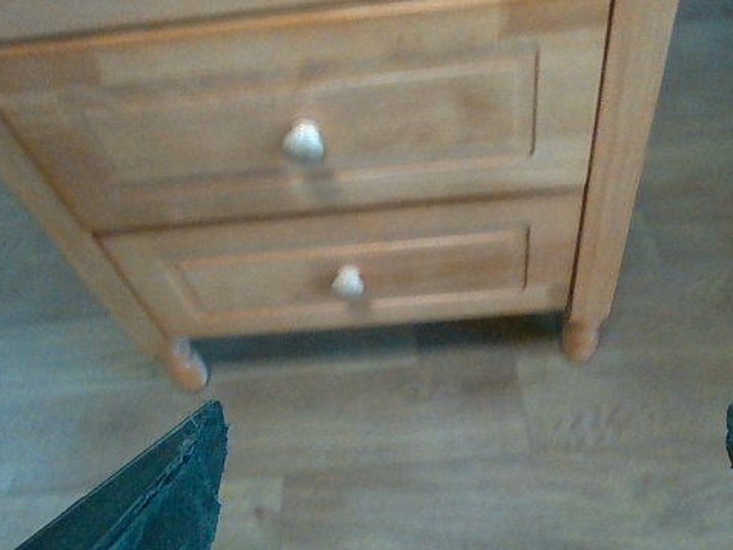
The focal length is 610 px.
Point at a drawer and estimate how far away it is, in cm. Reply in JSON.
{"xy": [460, 260], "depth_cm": 50.9}
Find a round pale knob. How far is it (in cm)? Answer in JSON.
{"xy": [301, 142], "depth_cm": 39.0}
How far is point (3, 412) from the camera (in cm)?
69.8
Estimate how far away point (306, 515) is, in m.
0.583
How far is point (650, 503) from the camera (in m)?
0.554
